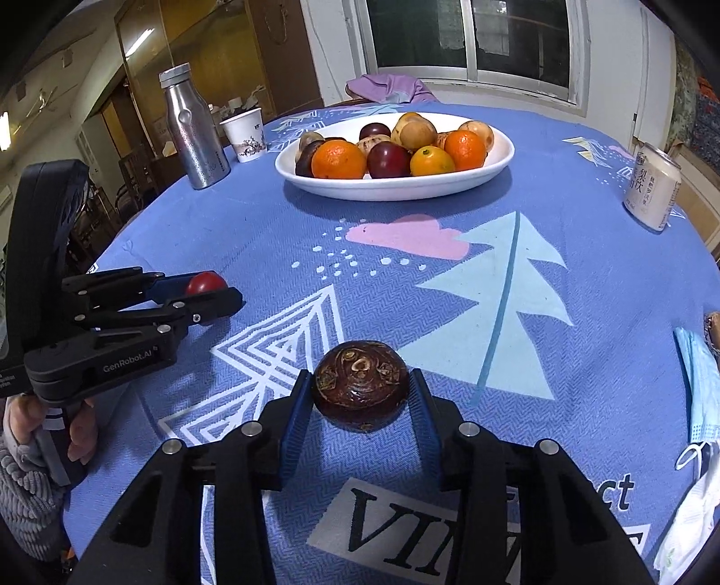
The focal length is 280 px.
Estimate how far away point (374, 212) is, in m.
0.225
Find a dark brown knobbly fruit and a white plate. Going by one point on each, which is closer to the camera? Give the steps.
Dark brown knobbly fruit: at (361, 386), depth ≈ 10.8 cm
White plate: at (406, 187), depth ≈ 18.5 cm
Comparison: 10.8 < 18.5
Closer to the camera: dark brown knobbly fruit
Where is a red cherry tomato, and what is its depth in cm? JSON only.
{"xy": [208, 281], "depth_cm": 16.6}
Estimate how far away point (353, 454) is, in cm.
10.9
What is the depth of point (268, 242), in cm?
22.2
